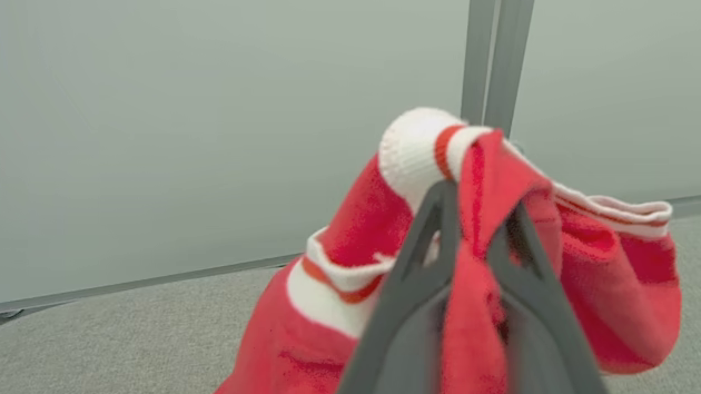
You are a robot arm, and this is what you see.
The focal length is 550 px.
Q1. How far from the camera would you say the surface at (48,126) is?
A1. That's 650 millimeters.

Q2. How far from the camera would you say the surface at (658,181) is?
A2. That's 825 millimeters.

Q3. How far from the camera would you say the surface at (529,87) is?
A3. That's 674 millimeters.

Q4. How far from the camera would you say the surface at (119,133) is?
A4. That's 665 millimeters.

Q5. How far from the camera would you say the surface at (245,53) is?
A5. That's 611 millimeters.

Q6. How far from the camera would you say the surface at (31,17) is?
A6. That's 566 millimeters.

